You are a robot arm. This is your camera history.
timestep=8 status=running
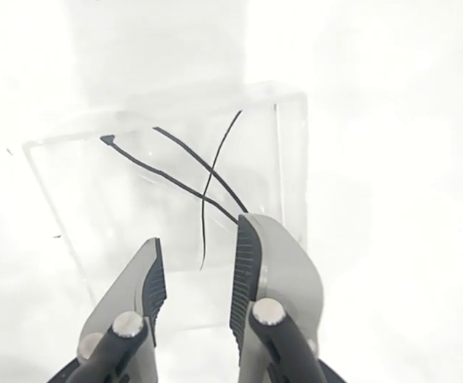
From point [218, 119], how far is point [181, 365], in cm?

16.8 centimetres

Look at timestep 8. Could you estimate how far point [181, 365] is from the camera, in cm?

21.1 centimetres

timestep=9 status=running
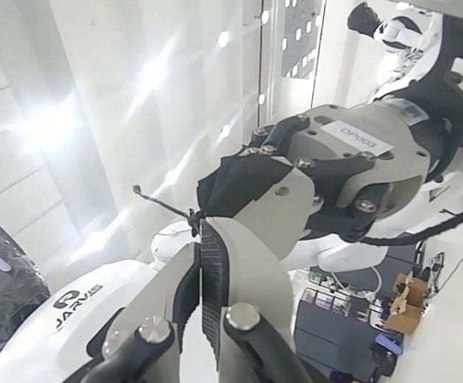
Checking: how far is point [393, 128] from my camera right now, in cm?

19.5 centimetres

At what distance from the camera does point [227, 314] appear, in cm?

8.1 centimetres

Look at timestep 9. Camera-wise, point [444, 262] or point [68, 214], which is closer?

point [444, 262]

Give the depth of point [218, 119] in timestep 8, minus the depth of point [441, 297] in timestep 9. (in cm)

-341.2 centimetres

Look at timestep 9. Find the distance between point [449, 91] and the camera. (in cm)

20.7 centimetres

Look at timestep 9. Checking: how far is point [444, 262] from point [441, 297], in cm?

62.0 centimetres

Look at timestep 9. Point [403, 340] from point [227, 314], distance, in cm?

505.7 centimetres

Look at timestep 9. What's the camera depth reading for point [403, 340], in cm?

420.3 centimetres

